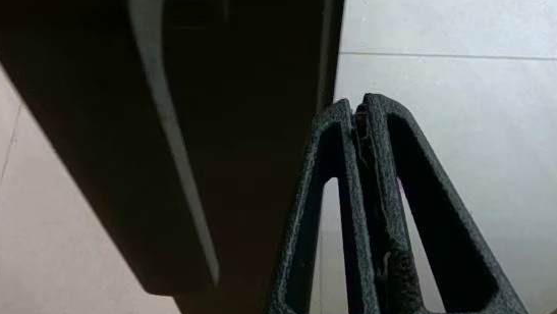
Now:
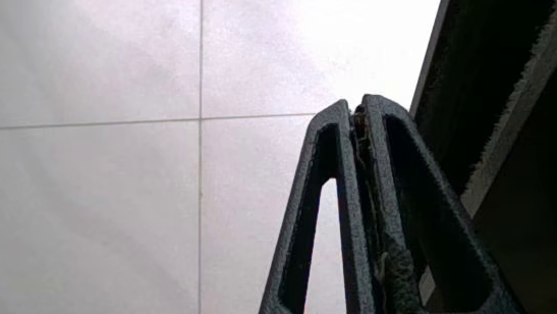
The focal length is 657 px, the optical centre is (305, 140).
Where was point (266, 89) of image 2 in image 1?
[395, 26]
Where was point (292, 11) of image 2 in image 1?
out of view
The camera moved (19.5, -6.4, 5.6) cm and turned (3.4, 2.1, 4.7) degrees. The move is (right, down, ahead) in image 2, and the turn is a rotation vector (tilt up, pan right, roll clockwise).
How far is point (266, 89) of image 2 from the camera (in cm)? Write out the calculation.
In image 1: (395, 26)
Lens distortion: small
Without the rotation = (395, 26) rotated by (-3.4, -2.1, -4.7) degrees = (362, 60)
Disparity in x = 362 - 266 = 96 px
Pixels from centre = 362 - 305 = 57 px
Depth = (focal length · move right - pixels from centre · move ahead) / disparity = (657 · 19.5 - 57 · 5.6) / 96 = (12811.5 - 319.2) / 96 = 12492.3 / 96 = 130.1 cm
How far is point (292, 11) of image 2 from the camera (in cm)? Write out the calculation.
In image 1: out of view, so can't triangulate
Estimated depth ≈ 139.5 cm
